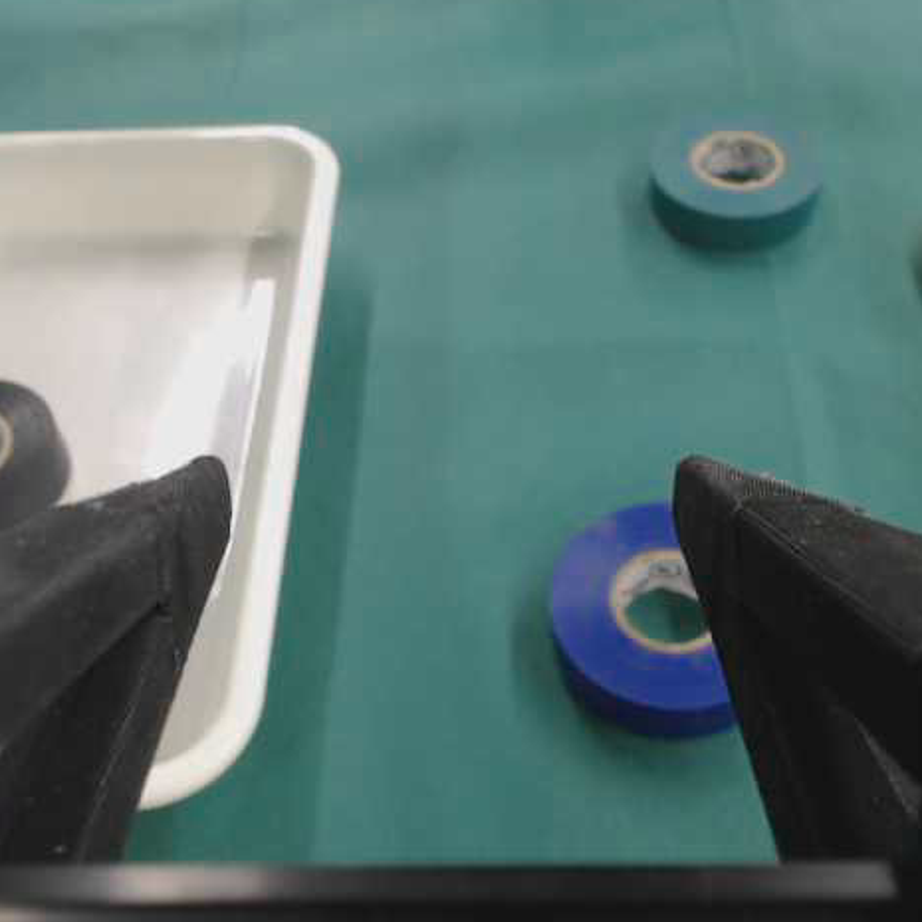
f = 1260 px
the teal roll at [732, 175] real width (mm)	67
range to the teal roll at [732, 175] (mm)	531
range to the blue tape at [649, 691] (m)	0.370
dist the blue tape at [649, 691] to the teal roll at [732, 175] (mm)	253
